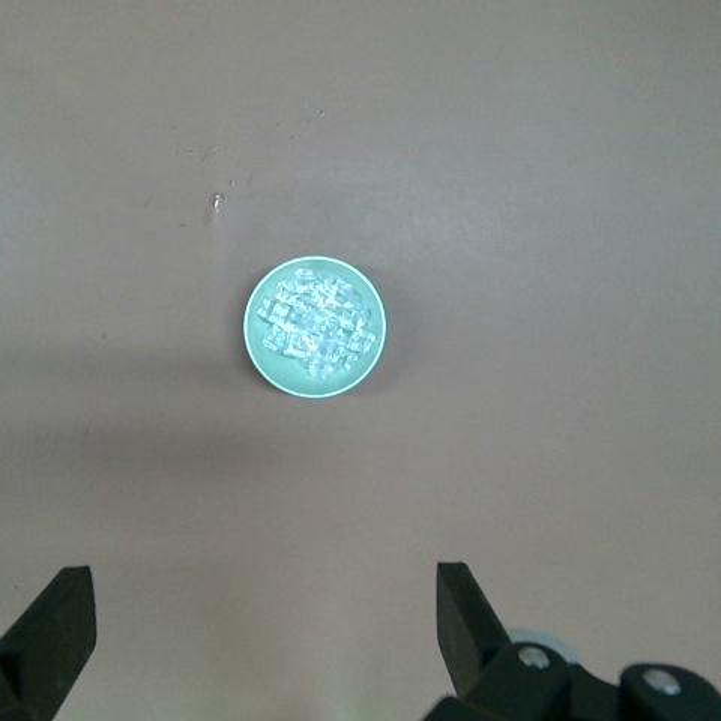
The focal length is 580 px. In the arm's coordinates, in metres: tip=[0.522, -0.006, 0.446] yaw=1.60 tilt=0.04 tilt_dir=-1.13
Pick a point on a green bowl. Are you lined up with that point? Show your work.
Green bowl: at (286, 374)
Spot straight below the gripper: (302, 367)
Offset right in the image ≈ -0.017 m
Offset up in the image ≈ -0.007 m
Image right, in the arm's axes = (cos(yaw), sin(yaw)) = (cos(1.60), sin(1.60)) = (-0.029, 1.000)
Image up, in the arm's axes = (-sin(yaw), cos(yaw)) = (-1.000, -0.029)
Move = offset right × image right + offset up × image up = -0.017 × (-0.029, 1.000) + (-0.007) × (-1.000, -0.029) = (0.007, -0.017) m
New position = tip + move = (0.522, -0.006) + (0.007, -0.017) = (0.529, -0.023) m
Length of the move = √(0.007² + (-0.017)²) = 0.018 m
Lined up (within 0.02 m)? 0.018 < 0.02, so yes
